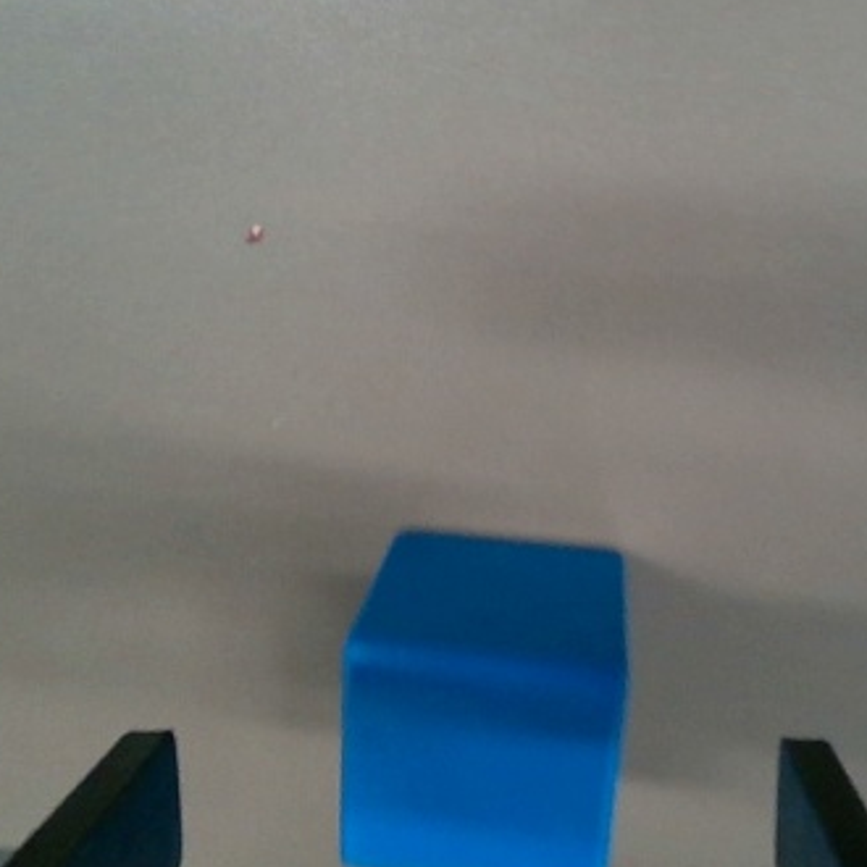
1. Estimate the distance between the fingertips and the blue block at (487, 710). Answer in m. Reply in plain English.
Straight-line range from the fingertips to the blue block at (487, 710): 0.014 meters.
